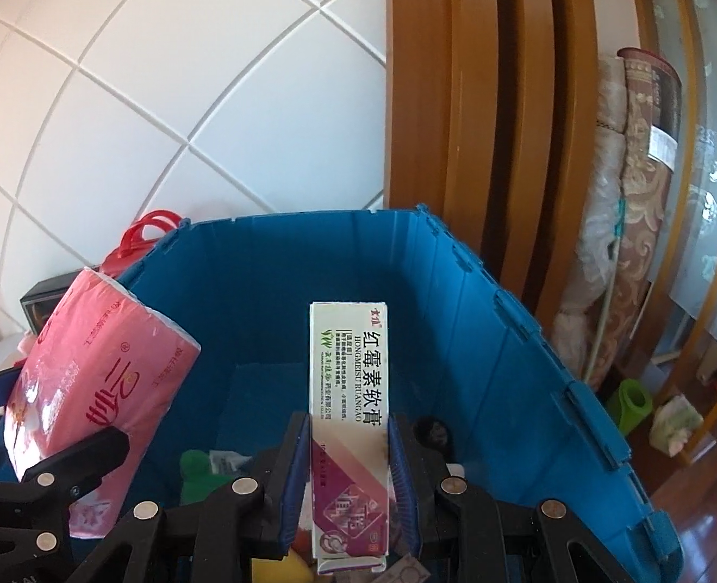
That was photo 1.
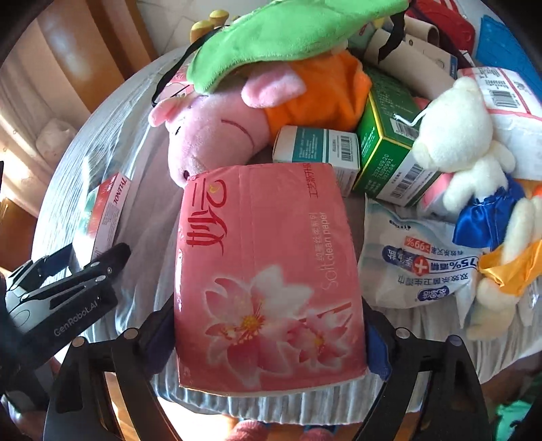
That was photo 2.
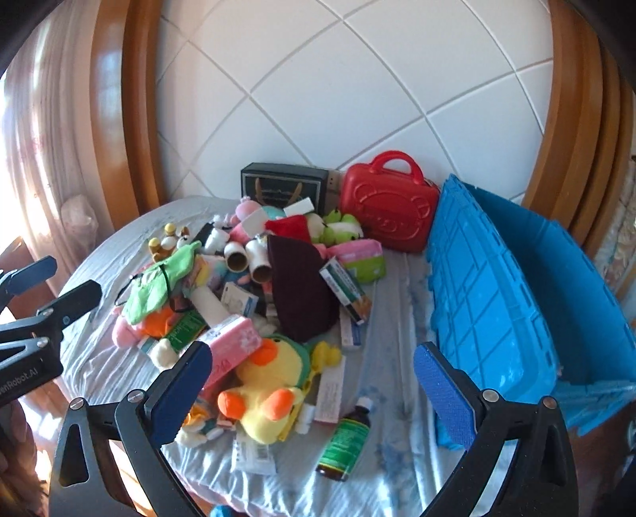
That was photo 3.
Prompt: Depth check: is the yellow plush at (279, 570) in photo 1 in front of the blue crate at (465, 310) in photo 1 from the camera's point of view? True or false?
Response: True.

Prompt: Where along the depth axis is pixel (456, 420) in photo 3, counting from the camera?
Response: 5.8 centimetres.

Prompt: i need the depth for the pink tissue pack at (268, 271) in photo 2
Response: Estimated at 8.8 centimetres.

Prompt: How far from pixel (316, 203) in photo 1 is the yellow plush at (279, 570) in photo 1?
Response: About 64.7 centimetres apart.

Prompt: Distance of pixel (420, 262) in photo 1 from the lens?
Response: Close to 48.4 centimetres.

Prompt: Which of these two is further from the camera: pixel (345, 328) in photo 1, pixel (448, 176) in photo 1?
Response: Pixel (448, 176) in photo 1, it's more distant.

